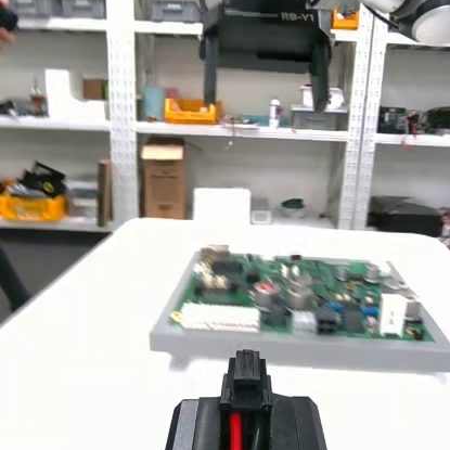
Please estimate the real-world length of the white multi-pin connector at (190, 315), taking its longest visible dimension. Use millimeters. about 55 mm
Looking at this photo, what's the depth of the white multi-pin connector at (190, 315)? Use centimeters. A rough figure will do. about 30 cm
